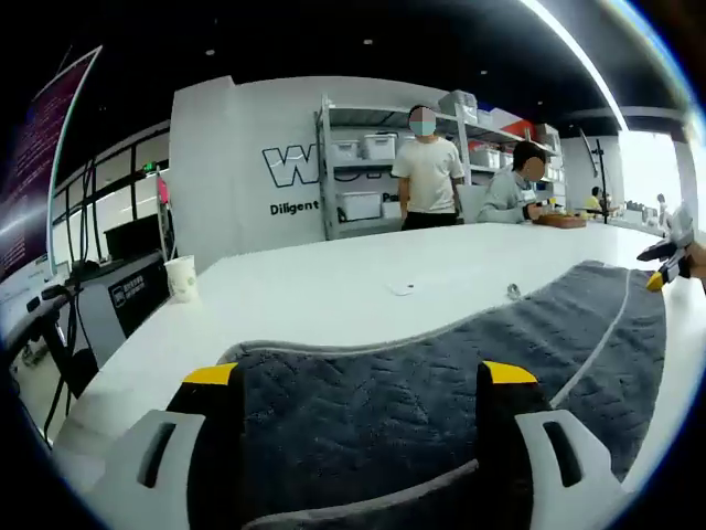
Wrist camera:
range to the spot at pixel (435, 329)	0.24 meters
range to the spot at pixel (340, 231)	2.23 meters
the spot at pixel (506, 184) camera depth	1.14 meters
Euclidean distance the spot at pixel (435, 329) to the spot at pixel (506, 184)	1.34 meters
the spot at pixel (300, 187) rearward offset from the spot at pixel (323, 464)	2.30 meters
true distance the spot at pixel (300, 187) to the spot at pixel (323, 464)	2.56 meters
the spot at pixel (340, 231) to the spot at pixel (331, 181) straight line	0.52 meters
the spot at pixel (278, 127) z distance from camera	2.16 meters
